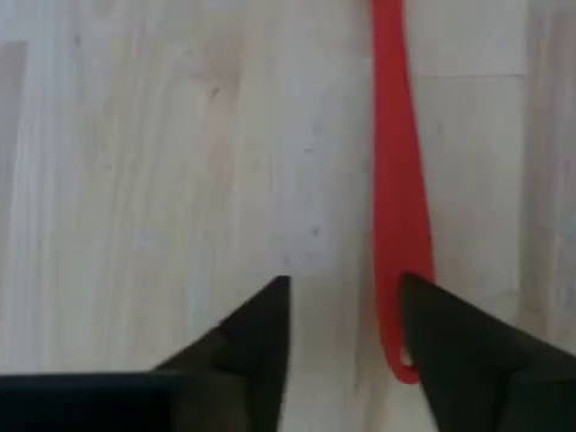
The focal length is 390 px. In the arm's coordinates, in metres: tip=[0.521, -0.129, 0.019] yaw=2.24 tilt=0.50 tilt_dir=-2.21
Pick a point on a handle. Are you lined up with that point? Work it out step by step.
Handle: pixel (401, 228)
Where the gripper would land: (345, 286)
Gap right in the image ~ 0.018 m
Gap up in the image ~ 0.018 m
Image right, in the arm's axes = (cos(yaw), sin(yaw)) = (cos(2.24), sin(2.24)) = (-0.620, 0.784)
Image up, in the arm's axes = (-sin(yaw), cos(yaw)) = (-0.784, -0.620)
Move = gap right * image right + gap up * image up = 0.018 * (-0.620, 0.784) + 0.018 * (-0.784, -0.620) = (-0.025, 0.003) m
New position = tip + move = (0.521, -0.129) + (-0.025, 0.003) = (0.496, -0.126) m
Distance to move = sqrt((-0.025)**2 + 0.003**2) = 0.025 m
Lined up (within 0.02 m)? 0.025 >= 0.02, so no
